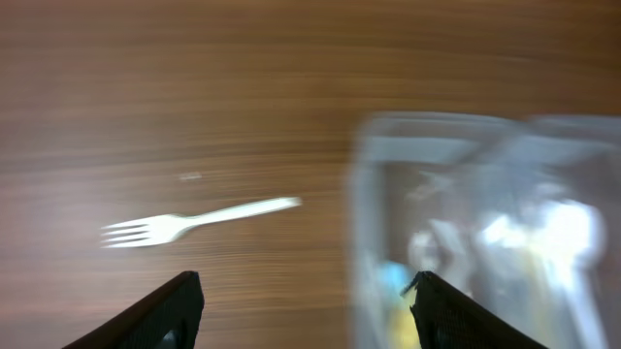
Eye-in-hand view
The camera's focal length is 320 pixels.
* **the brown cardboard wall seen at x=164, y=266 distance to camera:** No brown cardboard wall in this image
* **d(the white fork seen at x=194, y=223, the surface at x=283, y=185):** 9 cm
